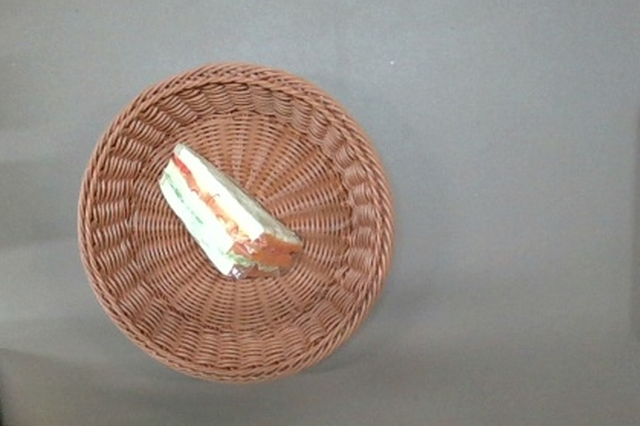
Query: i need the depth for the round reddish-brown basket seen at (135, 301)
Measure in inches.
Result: approximately 23.0in
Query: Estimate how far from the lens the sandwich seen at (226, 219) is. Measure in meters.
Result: approximately 0.490m
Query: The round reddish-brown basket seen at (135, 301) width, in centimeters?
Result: approximately 28.9cm
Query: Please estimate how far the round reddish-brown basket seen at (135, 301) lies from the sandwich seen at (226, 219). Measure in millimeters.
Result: approximately 154mm
